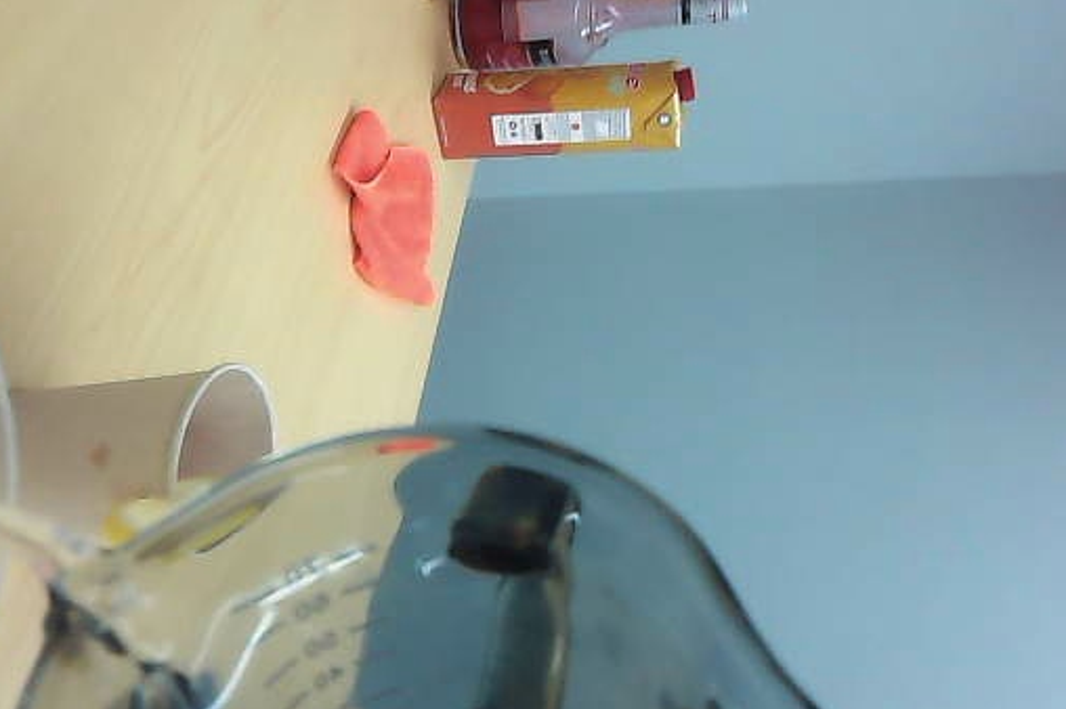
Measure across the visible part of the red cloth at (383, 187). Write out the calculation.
Real size ≈ 12.7 cm
Edge pixels: (382, 124), (385, 290)
Size in pixels = √((385 - 382)² + (290 - 124)²) = 166 px
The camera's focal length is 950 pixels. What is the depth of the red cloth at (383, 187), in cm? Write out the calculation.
Distance from the camera = focal length · real size / size in pixels = 950 · 12.7 / 166 = 72.7 cm
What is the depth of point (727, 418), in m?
2.040
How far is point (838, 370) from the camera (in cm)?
208.1
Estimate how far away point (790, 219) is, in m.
2.412
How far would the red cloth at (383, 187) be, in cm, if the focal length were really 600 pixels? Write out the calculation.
Distance from the camera = focal length · real size / size in pixels = 600 · 12.7 / 166 = 45.9 cm
